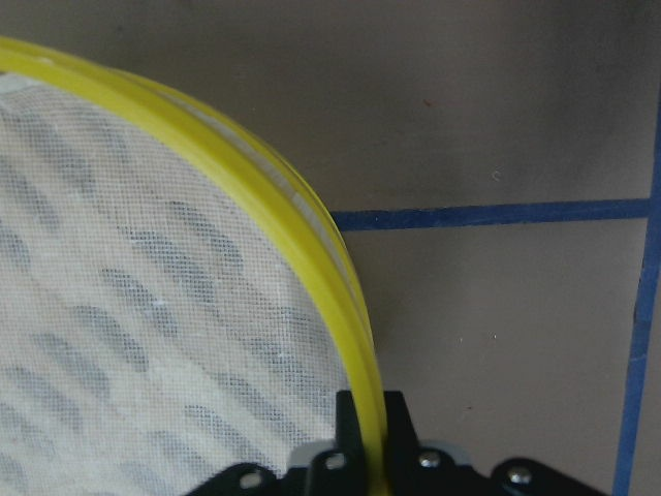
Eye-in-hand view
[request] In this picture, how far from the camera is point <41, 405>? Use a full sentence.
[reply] Relative to the camera, point <41, 405> sits at a depth of 7.9 inches.
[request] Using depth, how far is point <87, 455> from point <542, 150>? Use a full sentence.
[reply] Point <542, 150> lies at a distance from point <87, 455> of about 9.7 inches.
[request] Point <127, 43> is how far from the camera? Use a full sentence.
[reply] Point <127, 43> sits 8.5 inches from the camera.
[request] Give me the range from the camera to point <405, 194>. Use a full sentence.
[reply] The estimated depth of point <405, 194> from the camera is 9.3 inches.
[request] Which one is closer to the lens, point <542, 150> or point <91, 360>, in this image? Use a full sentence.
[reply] Looking at point <542, 150> and point <91, 360>, the camera sits closer to point <91, 360>.
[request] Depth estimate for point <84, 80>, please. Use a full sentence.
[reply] The depth of point <84, 80> is 4.5 inches.
